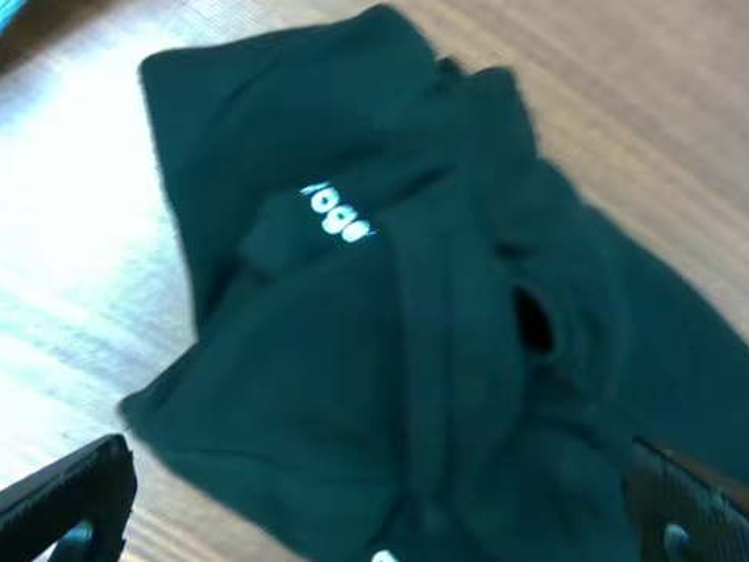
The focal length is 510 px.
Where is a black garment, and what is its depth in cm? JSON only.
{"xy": [550, 320], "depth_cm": 22.8}
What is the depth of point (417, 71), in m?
0.235
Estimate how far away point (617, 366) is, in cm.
23.6
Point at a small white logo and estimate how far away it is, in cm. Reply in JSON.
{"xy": [325, 202], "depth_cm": 22.0}
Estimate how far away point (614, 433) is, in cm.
23.4
